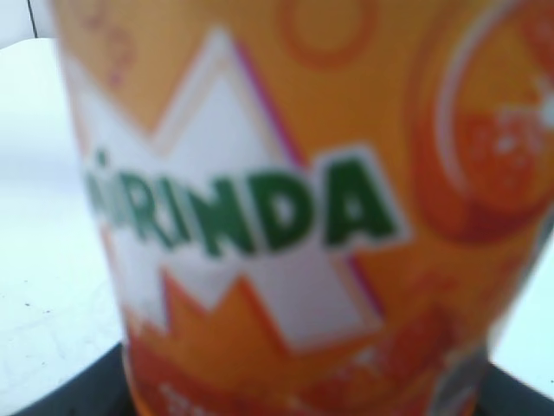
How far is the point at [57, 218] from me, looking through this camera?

27.4 cm.

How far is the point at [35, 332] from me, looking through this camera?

20.1 cm.

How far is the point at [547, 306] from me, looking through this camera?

23.5 cm.

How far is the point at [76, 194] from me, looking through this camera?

29.8 cm.

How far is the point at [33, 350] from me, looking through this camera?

19.3 cm.

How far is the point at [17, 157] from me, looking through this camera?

33.3 cm.

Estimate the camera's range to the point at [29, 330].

20.2 cm.

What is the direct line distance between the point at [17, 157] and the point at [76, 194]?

7.6 cm.

